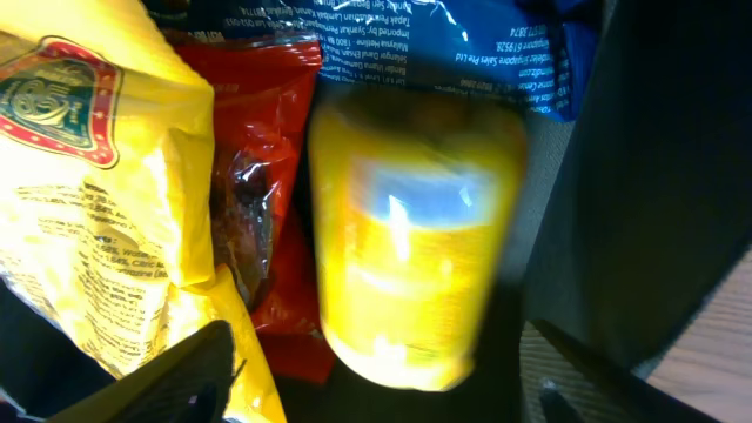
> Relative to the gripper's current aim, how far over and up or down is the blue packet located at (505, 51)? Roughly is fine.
Right 29 millimeters, up 68 millimeters.
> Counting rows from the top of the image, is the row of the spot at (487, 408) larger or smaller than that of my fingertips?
Larger.
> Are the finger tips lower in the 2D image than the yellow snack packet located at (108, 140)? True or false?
True.
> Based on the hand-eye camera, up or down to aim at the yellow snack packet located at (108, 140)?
Up.
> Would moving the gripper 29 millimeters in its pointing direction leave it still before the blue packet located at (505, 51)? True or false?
False.
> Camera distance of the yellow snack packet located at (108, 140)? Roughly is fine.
65 millimeters.
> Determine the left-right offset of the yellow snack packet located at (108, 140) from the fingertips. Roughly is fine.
Left 45 millimeters.
